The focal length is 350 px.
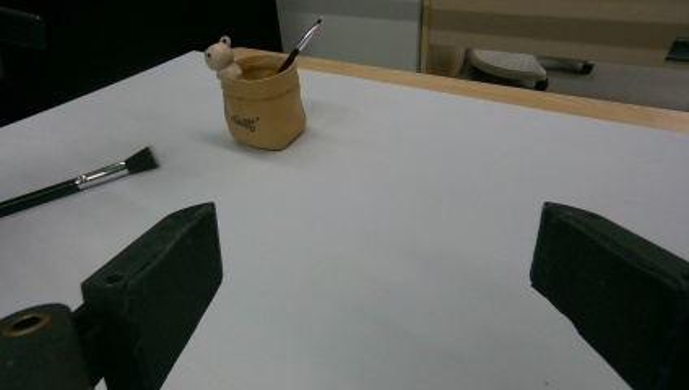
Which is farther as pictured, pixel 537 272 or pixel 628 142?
pixel 628 142

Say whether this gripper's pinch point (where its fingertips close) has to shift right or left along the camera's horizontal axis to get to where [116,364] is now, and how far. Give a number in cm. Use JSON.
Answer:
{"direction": "left", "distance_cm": 4.8}

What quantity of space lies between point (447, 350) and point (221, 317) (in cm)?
13.7

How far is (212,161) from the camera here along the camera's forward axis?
0.36 meters

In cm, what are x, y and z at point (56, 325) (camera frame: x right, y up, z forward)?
(-4.4, -2.0, 5.4)

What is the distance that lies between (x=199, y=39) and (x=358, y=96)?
1.07 m

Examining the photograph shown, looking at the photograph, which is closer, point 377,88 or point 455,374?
point 455,374

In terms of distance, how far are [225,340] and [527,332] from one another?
0.572 feet

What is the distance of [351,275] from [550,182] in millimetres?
187

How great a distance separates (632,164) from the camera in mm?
303

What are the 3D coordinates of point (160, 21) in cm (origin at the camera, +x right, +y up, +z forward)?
(-59.5, 56.0, 113.6)

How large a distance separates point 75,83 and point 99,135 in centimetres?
77.4

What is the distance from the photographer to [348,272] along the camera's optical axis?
9.47 inches

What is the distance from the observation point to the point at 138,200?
32.1cm

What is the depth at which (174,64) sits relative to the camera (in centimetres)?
62.0

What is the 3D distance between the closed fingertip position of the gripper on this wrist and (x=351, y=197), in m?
0.19

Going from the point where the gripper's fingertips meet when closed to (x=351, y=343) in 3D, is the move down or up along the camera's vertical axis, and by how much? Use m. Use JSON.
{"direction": "down", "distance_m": 0.079}

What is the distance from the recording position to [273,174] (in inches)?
13.22

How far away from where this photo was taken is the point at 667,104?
5.145 feet

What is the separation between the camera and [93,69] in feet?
3.35

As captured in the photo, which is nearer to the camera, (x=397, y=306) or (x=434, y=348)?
(x=434, y=348)

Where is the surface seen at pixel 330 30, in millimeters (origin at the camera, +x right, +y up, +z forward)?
(-58, 722, 1546)

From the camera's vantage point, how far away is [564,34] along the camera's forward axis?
1213mm

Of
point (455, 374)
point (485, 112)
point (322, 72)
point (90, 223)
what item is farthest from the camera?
point (322, 72)

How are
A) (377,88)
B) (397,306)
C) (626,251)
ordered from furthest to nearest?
(377,88), (397,306), (626,251)

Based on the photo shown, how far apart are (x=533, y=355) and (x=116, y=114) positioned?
0.53 meters

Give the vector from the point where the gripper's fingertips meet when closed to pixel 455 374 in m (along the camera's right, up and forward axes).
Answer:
(0.050, -0.087, 0.071)
